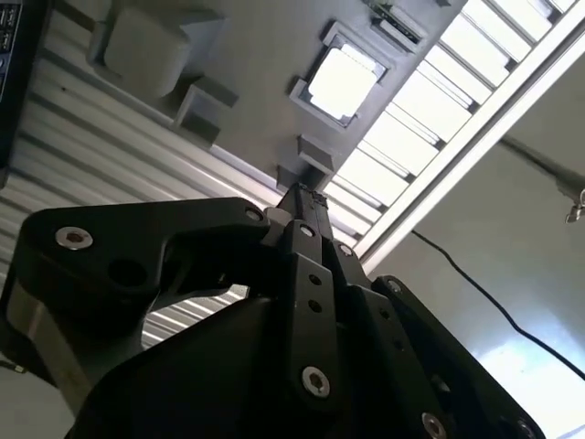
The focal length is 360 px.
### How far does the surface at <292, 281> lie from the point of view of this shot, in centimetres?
The surface at <292, 281> is at a depth of 8.7cm.

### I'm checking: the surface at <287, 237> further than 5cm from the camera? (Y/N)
Y

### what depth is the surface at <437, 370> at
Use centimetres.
In camera coordinates, the surface at <437, 370> has a depth of 8.9cm.

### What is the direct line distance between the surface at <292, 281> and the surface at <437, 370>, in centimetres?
The distance separating the surface at <292, 281> and the surface at <437, 370> is roughly 4.3cm.

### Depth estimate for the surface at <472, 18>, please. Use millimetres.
Along the camera's viewing axis, the surface at <472, 18> is 273mm out.

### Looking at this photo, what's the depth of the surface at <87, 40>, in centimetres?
Along the camera's viewing axis, the surface at <87, 40> is 28.0cm out.

